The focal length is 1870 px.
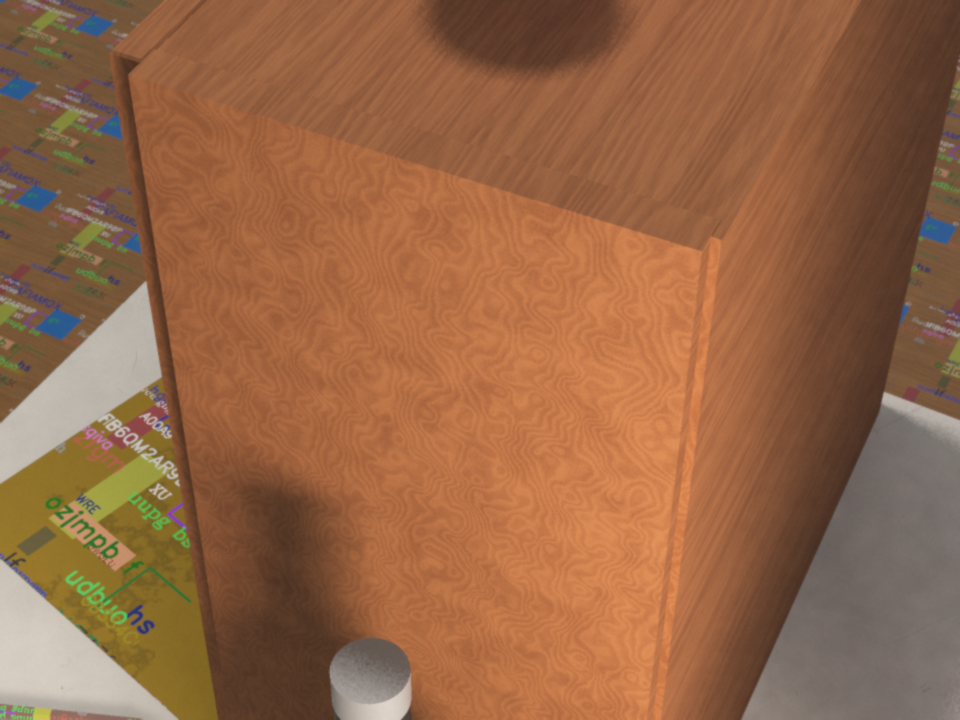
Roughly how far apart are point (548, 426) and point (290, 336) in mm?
107

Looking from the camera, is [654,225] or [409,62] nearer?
[654,225]

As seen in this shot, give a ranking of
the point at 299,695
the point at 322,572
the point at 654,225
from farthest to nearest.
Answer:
the point at 299,695 → the point at 322,572 → the point at 654,225

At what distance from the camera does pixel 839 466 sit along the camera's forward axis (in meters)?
1.092

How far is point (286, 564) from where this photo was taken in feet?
2.664

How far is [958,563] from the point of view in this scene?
1116mm

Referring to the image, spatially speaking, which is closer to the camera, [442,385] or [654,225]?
[654,225]

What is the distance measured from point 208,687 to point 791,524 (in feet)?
1.109

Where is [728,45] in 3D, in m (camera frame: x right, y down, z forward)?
(0.088, -0.112, 0.666)

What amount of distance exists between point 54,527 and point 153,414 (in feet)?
0.347

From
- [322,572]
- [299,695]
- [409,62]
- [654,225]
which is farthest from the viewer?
[299,695]

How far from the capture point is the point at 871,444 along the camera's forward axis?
1184mm

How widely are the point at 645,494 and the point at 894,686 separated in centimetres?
43.7

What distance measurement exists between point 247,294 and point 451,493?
4.35 inches

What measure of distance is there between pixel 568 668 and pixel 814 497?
0.302 meters

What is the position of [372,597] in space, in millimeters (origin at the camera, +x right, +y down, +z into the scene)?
(-46, 101, 799)

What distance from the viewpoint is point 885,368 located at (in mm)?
1156

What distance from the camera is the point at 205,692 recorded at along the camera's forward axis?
3.438 feet

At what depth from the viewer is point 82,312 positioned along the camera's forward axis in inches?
103.16

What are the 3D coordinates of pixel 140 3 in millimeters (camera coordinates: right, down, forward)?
(-572, -601, 3156)

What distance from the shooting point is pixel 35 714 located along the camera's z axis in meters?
1.029

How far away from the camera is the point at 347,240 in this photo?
65.7 centimetres
